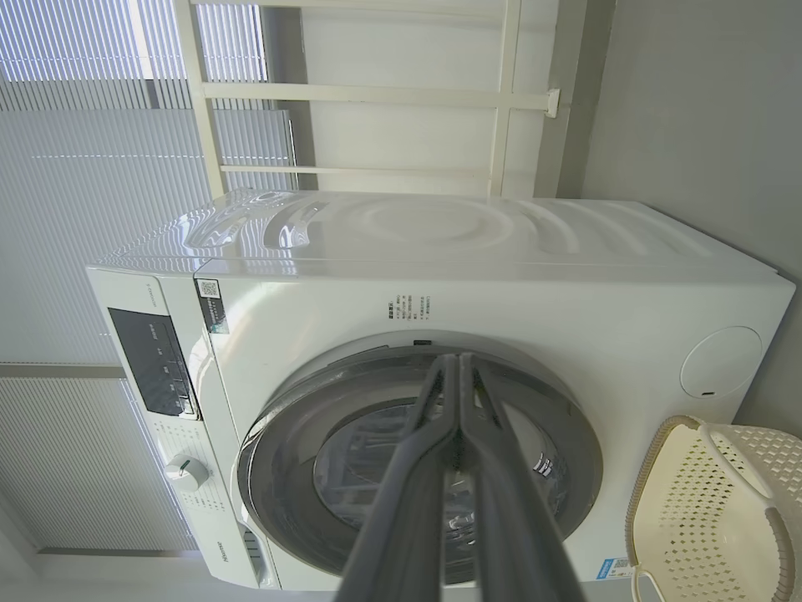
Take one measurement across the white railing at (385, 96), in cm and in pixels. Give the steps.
Physical size ≈ 86.9 cm
Opposite edges: (191, 99), (558, 94)
Size in pixels = √((558 − 191)² + (99 − 94)²) = 367 px
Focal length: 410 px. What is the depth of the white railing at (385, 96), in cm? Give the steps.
Depth = focal length × physical size ÷ size in pixels = 410 × 86.9 ÷ 367 = 97.1 cm
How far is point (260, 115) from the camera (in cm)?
101.5
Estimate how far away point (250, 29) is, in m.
0.95
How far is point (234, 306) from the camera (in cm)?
42.9
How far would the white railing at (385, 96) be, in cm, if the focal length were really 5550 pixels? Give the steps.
Depth = focal length × physical size ÷ size in pixels = 5550 × 86.9 ÷ 367 = 1314.2 cm
